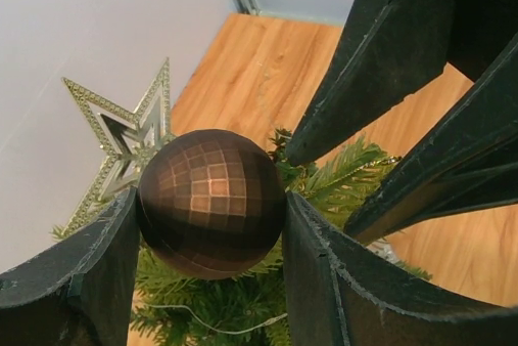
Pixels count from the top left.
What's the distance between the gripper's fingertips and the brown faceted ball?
2.5 centimeters.
